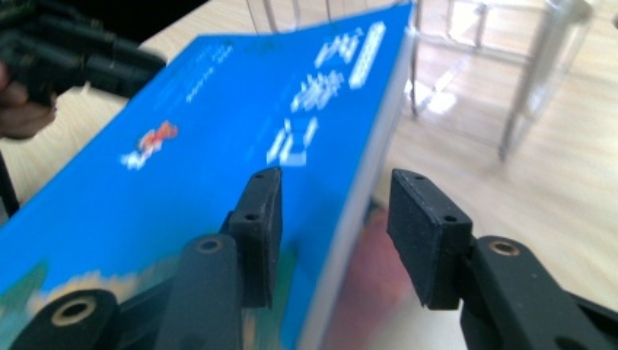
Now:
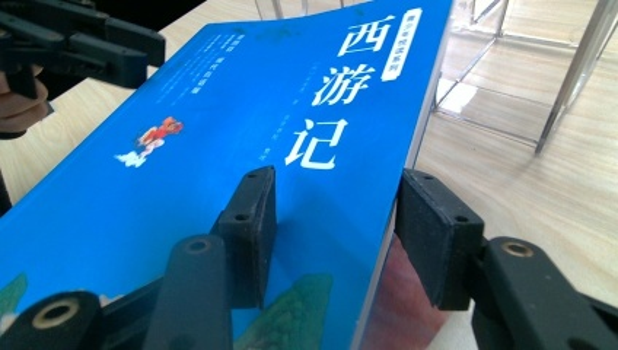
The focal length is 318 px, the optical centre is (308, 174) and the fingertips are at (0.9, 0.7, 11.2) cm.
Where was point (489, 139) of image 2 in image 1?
[459, 144]
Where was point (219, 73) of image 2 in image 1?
[210, 82]
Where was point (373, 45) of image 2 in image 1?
[344, 55]
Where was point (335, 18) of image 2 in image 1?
[314, 33]
